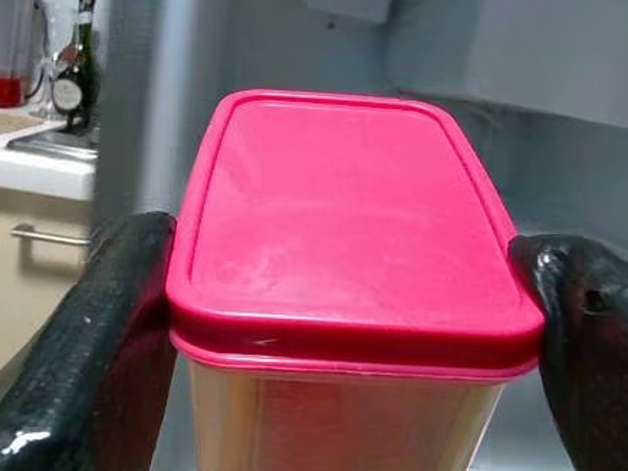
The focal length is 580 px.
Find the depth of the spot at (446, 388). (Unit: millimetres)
~84 mm
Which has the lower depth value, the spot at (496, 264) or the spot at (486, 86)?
the spot at (496, 264)
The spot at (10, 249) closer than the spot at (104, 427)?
no
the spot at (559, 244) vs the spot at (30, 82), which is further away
the spot at (30, 82)
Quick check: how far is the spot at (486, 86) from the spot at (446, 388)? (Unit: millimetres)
~305 mm
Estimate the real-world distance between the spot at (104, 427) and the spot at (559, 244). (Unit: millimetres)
~67 mm
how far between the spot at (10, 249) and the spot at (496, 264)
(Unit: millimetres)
~715 mm
